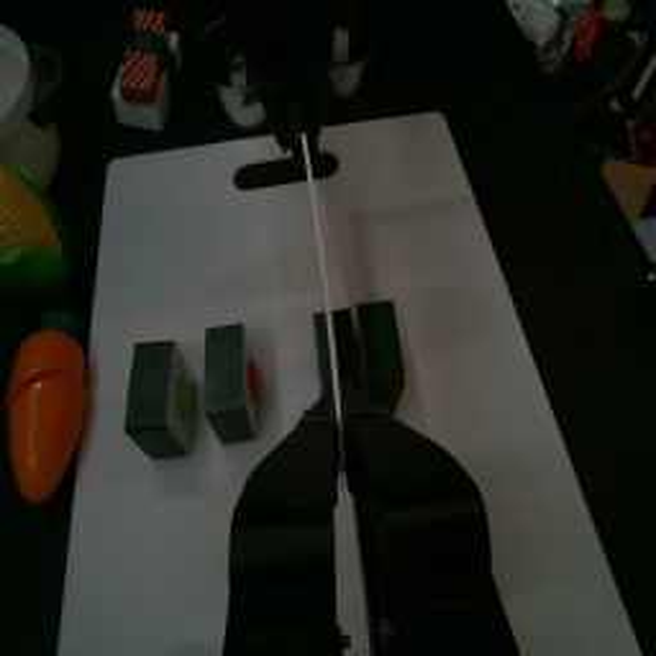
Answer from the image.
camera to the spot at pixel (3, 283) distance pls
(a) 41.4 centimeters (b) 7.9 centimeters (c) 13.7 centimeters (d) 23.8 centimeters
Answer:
d
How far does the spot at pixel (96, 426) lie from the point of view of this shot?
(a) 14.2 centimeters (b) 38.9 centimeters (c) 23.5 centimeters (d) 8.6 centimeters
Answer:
c
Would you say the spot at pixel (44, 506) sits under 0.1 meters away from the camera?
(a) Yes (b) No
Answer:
b
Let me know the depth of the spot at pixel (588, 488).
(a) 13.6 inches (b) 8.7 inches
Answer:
b
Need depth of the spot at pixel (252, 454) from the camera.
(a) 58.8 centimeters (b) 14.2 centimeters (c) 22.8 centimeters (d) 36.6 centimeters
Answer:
c
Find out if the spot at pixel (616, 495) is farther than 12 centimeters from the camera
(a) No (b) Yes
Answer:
b
